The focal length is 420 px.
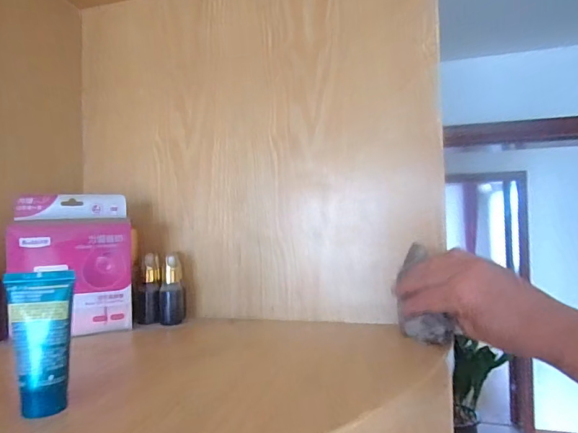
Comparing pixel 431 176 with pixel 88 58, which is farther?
pixel 88 58

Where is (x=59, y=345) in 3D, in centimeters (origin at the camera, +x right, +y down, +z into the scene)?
(-15.1, 8.5, 27.0)

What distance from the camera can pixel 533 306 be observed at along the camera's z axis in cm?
37.7

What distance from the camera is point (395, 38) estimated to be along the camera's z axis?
1.712ft

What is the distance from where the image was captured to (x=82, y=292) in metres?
0.454

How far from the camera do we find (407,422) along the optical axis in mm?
505

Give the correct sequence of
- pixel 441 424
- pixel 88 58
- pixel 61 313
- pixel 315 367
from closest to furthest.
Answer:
pixel 61 313
pixel 315 367
pixel 441 424
pixel 88 58

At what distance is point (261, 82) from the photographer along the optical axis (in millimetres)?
574

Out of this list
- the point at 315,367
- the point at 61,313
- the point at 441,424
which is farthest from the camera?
the point at 441,424

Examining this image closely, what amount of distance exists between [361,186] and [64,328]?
0.362 meters

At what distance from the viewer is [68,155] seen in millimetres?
623

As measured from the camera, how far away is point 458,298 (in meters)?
0.394

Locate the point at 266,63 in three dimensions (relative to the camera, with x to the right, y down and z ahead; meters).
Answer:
(-0.030, -0.207, 0.574)

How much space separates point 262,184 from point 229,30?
22.1 cm

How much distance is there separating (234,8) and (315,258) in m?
0.357

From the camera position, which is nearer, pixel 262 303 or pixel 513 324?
pixel 513 324

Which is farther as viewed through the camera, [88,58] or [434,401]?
[88,58]

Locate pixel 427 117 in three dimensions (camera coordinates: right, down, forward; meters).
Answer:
(0.160, -0.115, 0.501)

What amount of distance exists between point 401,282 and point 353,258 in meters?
0.071

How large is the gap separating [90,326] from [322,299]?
275 mm

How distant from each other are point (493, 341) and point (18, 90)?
25.00 inches

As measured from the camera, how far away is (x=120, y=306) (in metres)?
0.478

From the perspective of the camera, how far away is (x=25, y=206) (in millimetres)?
475
